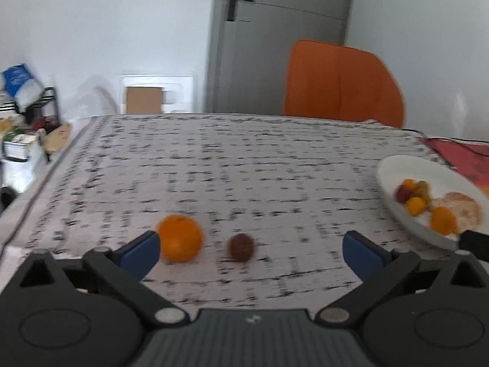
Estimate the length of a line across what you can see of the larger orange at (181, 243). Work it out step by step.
True span ~ 4.1 cm
Endpoints: (175, 214), (185, 261)
Span in pixels = sqrt((185 - 175)**2 + (261 - 214)**2) = 48 px
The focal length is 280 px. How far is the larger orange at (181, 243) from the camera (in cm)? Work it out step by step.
Distance = focal length * true span / span in pixels = 280 * 4.1 / 48 = 23.9 cm
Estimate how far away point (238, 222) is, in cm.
28.6
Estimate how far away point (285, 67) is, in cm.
174.4
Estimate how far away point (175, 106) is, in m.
1.696
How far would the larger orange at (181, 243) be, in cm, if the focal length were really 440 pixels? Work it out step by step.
Distance = focal length * true span / span in pixels = 440 * 4.1 / 48 = 37.6 cm
